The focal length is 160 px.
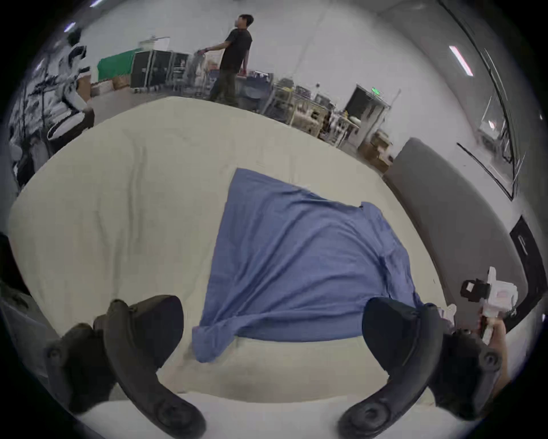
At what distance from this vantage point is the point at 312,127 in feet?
8.255

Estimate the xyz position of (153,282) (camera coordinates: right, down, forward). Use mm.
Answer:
(-208, 108, 216)

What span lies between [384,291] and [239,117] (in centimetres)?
132.5

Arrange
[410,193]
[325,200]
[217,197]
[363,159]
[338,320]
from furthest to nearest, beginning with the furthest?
[363,159], [410,193], [325,200], [217,197], [338,320]

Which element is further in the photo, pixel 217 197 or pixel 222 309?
pixel 217 197

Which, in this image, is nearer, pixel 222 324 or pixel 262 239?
pixel 222 324

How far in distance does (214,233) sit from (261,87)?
2.926 metres

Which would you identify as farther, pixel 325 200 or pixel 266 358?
pixel 325 200

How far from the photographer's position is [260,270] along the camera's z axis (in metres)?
0.328

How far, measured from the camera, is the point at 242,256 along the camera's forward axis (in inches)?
13.13

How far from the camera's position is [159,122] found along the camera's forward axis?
58.1 centimetres

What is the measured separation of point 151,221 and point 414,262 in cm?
109.4

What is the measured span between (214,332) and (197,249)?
160 mm

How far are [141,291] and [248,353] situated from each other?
0.209 metres

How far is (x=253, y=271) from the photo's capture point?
321mm

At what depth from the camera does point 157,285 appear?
21.7cm

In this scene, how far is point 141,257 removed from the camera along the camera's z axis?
0.234 metres

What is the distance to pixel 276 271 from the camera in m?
0.339

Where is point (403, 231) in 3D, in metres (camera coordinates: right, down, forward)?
(0.811, 0.070, 0.813)

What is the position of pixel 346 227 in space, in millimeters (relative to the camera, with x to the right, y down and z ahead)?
(255, 26, 538)

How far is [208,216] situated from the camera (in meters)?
0.359

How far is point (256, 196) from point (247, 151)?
0.296m

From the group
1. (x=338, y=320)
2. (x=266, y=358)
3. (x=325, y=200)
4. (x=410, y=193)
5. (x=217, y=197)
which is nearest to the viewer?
(x=266, y=358)
